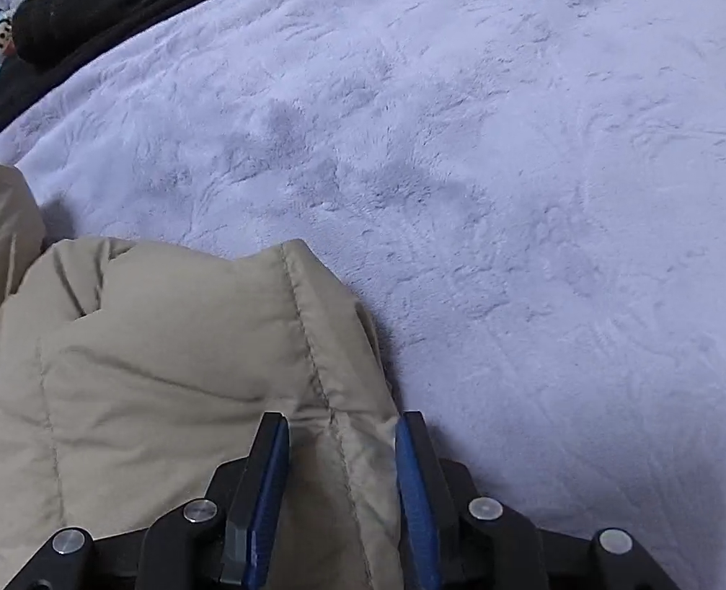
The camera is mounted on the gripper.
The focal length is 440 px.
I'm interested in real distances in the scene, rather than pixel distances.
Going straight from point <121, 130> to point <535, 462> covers 292 mm.
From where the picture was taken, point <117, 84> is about 277 mm away.
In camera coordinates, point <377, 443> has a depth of 111 mm.
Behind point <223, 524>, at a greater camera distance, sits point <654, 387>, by 41 mm.
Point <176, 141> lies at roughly 223 mm from the camera.
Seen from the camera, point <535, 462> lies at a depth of 115 mm.
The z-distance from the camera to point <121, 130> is 246 mm.
